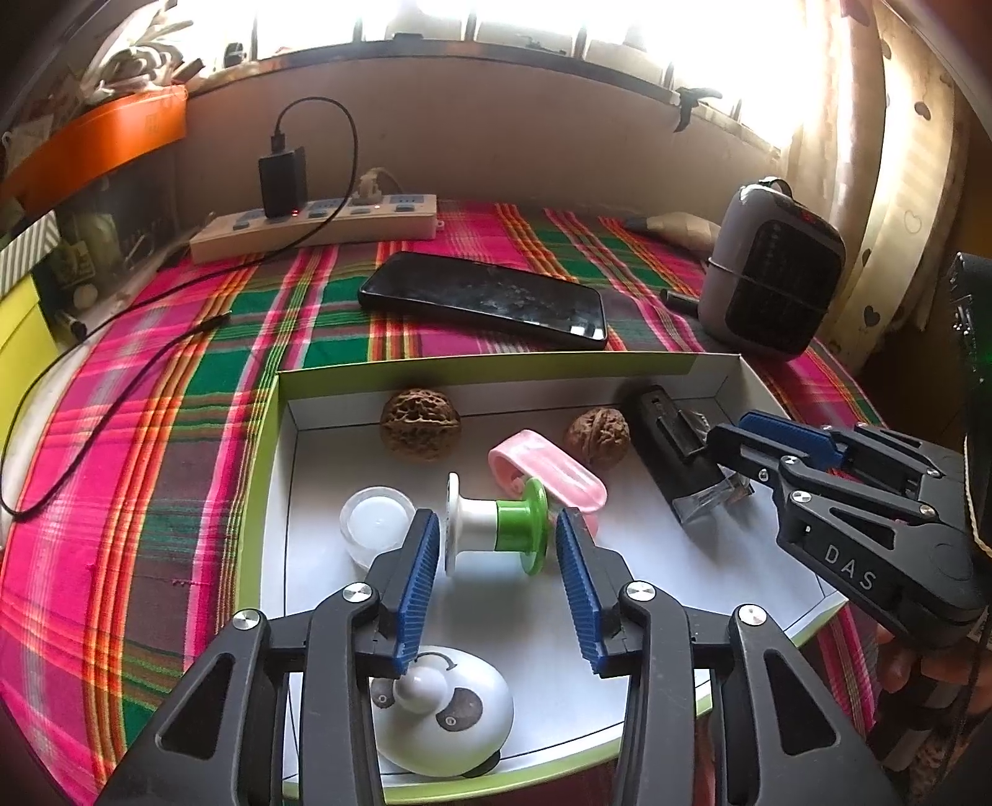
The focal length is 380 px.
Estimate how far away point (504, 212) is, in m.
0.397
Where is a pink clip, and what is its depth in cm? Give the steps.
Location: (549, 474)
Endpoints: (491, 450), (605, 502)
Apparent size = √((605 − 491)² + (502 − 450)²) = 125 px
True size ≈ 4.6 cm
Depth = focal length × true size ÷ apparent size = 380 × 4.6 ÷ 125 = 14.0 cm
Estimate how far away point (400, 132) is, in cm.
35.2
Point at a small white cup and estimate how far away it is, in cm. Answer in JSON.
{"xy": [375, 523], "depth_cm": 11.6}
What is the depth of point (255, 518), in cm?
10.0
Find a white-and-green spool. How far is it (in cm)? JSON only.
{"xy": [496, 523], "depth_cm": 11.6}
